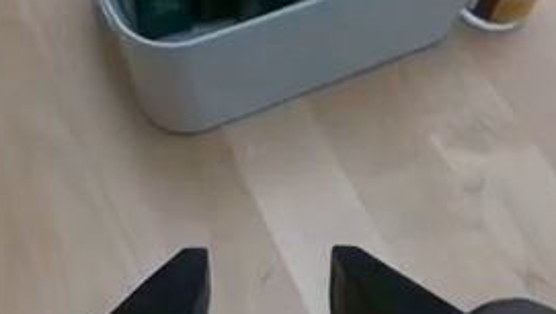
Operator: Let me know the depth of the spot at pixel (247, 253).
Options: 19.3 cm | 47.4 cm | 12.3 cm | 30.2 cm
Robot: 30.2 cm
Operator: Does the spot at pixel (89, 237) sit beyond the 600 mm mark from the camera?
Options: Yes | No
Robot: No
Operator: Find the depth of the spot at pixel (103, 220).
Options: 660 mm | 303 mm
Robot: 303 mm
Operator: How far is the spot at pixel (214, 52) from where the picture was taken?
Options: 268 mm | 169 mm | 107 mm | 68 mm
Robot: 268 mm
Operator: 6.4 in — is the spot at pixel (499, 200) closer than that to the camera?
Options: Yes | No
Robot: No
